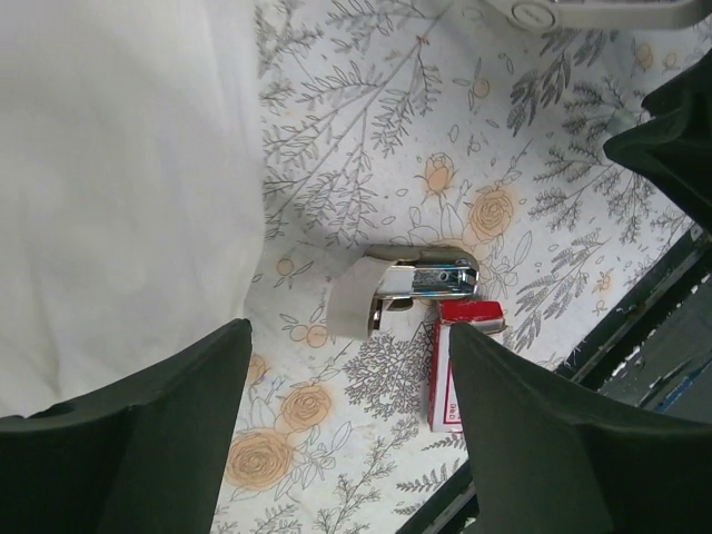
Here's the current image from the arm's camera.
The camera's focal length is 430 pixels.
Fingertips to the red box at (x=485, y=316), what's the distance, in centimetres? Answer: 11.2 centimetres
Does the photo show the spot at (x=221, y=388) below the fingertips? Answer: yes
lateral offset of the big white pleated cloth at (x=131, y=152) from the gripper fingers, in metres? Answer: 0.079 metres to the left
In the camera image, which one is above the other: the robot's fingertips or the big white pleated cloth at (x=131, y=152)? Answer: the big white pleated cloth at (x=131, y=152)
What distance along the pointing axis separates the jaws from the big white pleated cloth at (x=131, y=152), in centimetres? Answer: 5.2 centimetres
